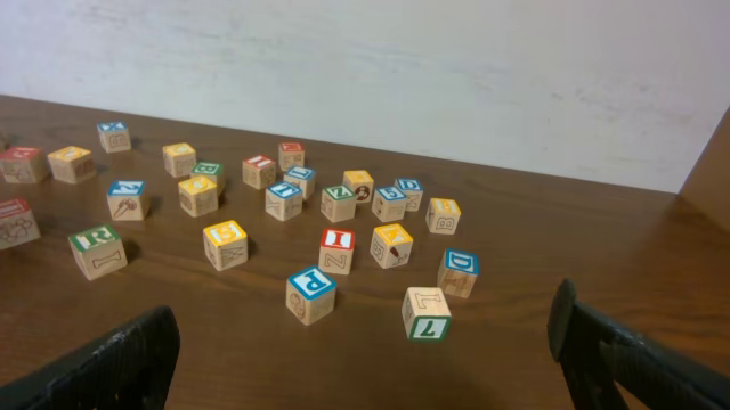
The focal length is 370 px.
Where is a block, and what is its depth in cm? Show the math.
Location: (310, 285)
Edges: (292, 276), (328, 312)
Apparent span = √((328 − 292)² + (312 − 276)²) = 51 px
Physical span ≈ 4.3 cm
Depth = focal length × physical span / apparent span = 370 × 4.3 / 51 = 31.2 cm
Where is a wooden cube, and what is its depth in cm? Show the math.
Location: (97, 248)
Edges: (91, 228), (106, 274)
Apparent span = √((106 − 91)² + (274 − 228)²) = 48 px
Physical span ≈ 4.1 cm
Depth = focal length × physical span / apparent span = 370 × 4.1 / 48 = 31.6 cm
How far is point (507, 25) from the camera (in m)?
0.520
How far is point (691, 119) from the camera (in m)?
0.580
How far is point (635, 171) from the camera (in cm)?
62.8
